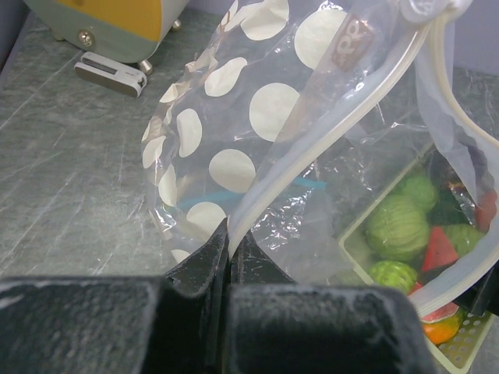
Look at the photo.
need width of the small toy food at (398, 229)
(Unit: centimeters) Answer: 7.9 centimetres or so.
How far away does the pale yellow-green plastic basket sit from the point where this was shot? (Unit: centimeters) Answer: Roughly 37.5 centimetres from the viewpoint.
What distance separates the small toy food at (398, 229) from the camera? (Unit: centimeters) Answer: 40.2 centimetres.
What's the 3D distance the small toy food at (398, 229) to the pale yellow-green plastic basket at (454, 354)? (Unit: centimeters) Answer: They're about 16.6 centimetres apart.
